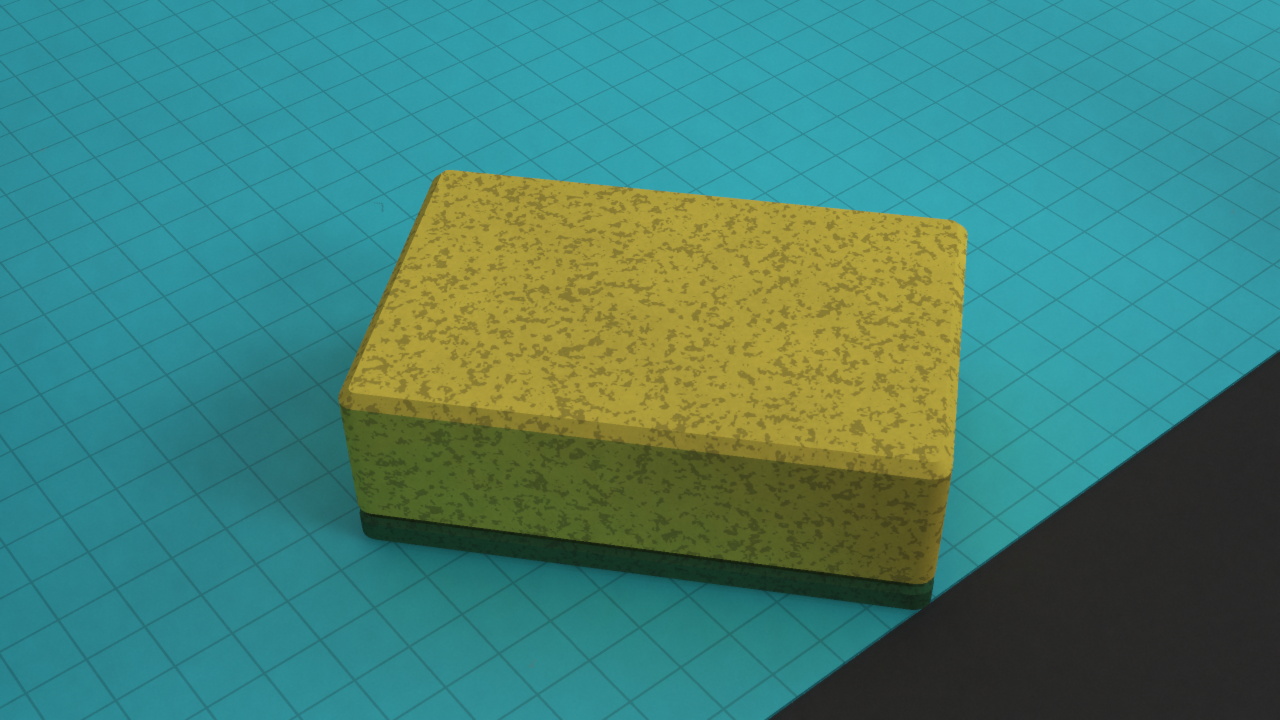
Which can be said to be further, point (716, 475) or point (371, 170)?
point (371, 170)

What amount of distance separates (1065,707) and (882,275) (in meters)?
0.081

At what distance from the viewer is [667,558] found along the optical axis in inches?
11.79

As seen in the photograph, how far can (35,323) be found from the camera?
35.5 centimetres

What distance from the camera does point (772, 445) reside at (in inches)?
10.92

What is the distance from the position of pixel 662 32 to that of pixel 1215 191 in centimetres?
14.1

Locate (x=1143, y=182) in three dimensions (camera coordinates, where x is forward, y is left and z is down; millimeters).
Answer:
(386, -114, -40)

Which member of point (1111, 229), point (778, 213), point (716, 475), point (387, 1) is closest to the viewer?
point (716, 475)

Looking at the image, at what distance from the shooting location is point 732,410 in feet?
0.928

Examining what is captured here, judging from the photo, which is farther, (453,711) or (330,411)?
(330,411)

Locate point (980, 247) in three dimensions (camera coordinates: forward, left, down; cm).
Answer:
(37.0, -7.4, -2.4)

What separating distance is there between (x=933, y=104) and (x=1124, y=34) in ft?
0.196

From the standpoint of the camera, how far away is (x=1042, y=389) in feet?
1.107

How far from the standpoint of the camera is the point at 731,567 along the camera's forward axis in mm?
298

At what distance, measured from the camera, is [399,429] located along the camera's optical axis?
0.288m

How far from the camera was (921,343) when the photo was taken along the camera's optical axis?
0.966ft

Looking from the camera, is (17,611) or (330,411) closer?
(17,611)

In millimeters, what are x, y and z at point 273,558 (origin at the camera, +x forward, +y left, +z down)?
(308, 66, 36)

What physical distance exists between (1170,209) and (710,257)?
125 millimetres

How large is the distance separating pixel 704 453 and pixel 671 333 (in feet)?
0.089

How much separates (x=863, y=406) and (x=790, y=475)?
0.017 meters

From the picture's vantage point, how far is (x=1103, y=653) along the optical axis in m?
0.291

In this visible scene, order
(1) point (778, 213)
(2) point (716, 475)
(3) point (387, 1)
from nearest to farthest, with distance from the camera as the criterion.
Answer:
(2) point (716, 475) → (1) point (778, 213) → (3) point (387, 1)
